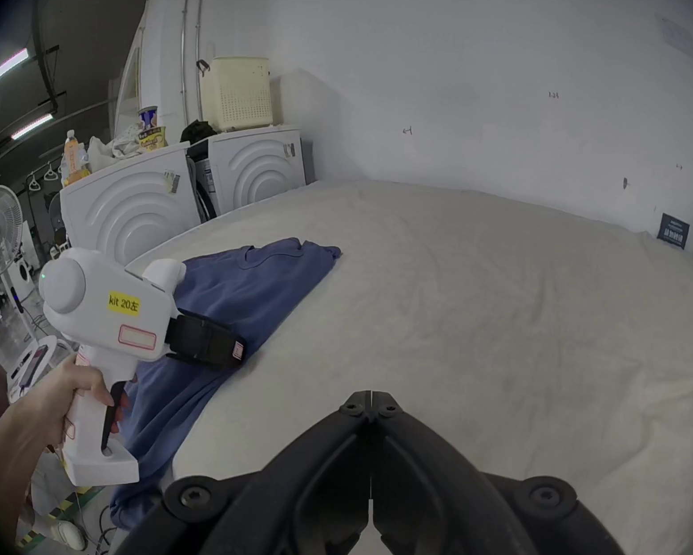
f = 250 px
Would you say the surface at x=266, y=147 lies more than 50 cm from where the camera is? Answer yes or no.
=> Yes.
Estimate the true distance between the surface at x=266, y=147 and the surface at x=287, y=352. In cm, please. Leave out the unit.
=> 117.7
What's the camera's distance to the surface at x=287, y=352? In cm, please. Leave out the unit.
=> 27.9
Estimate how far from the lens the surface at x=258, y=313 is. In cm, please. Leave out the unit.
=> 33.0
